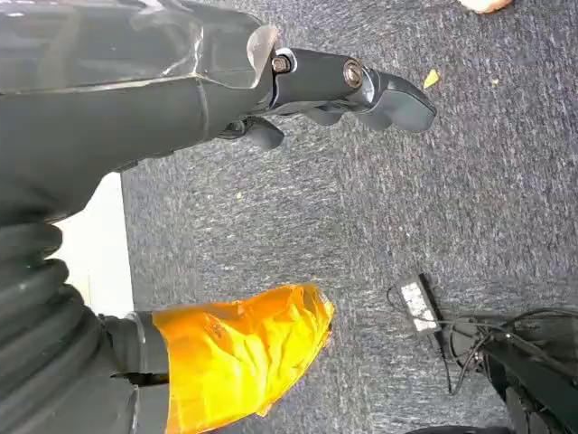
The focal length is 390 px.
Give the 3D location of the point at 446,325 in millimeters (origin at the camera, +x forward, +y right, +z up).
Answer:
(677, 288, -197)

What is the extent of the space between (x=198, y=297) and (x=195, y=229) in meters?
0.188

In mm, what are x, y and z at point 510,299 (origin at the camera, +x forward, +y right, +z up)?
(615, 375, -140)

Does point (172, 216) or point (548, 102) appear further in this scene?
point (172, 216)

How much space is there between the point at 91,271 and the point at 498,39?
128.5 centimetres

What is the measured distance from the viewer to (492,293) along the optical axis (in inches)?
24.90

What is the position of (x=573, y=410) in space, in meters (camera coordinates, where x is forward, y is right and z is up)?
(0.324, 0.262, -0.178)

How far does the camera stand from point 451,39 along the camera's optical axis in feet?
2.209

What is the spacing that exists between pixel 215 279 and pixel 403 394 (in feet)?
1.841

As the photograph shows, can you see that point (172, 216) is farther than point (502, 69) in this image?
Yes

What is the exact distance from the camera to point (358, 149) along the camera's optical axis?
79.4cm

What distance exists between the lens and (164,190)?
119.8 cm

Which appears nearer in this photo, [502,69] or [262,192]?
[502,69]

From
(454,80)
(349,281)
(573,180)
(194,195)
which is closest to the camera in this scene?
(573,180)

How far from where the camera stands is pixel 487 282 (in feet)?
2.093

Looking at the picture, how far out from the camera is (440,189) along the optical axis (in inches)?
27.13

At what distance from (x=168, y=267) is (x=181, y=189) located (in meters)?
0.238

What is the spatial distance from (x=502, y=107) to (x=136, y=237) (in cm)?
111.0

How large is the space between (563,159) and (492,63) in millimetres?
203

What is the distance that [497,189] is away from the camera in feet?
2.059

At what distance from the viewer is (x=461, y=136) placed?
0.664m

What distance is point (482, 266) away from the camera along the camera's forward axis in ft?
2.107

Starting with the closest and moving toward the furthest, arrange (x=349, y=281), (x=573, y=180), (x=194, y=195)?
(x=573, y=180) < (x=349, y=281) < (x=194, y=195)
